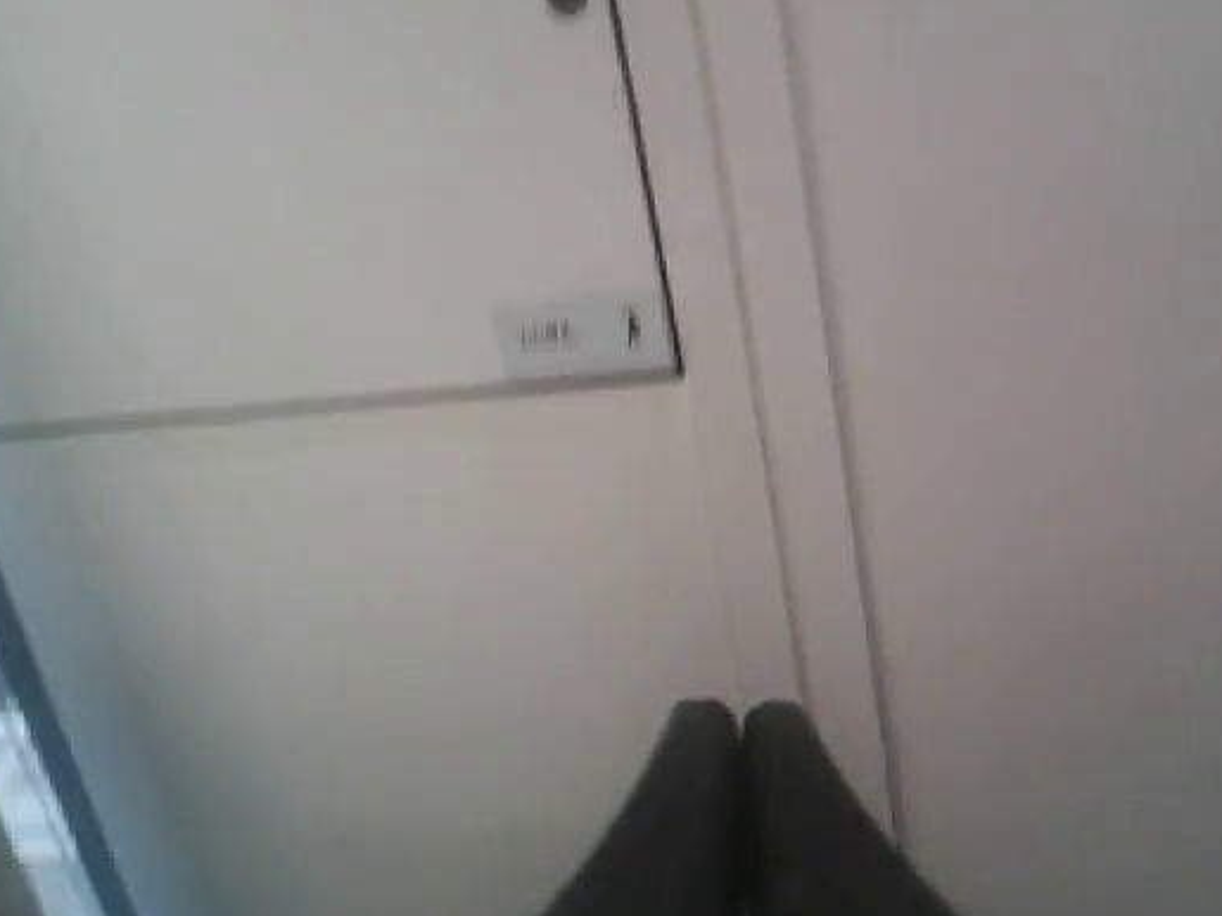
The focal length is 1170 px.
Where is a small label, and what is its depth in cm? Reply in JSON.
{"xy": [587, 338], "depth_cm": 84.8}
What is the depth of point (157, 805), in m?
1.110
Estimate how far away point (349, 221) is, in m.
0.847
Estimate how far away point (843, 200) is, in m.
0.774
